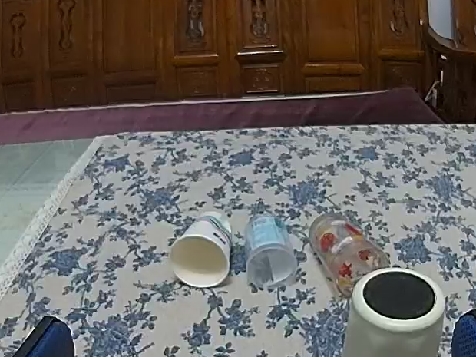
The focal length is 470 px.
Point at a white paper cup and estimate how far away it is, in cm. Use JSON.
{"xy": [203, 250], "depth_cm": 53.0}
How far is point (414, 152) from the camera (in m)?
0.86
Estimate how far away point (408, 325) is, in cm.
29.7
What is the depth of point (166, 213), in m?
0.70
